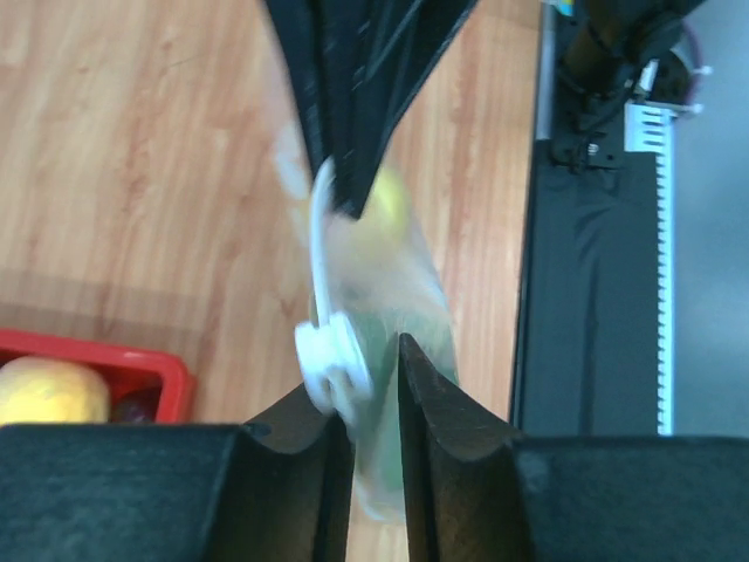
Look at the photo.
Starting from the centre of the picture, which direction leads toward the red tray at 172,377, left or right?
left
The yellow fruit at 42,391 lands on which side, right or left, if the image is flipped top-to-bottom?
left
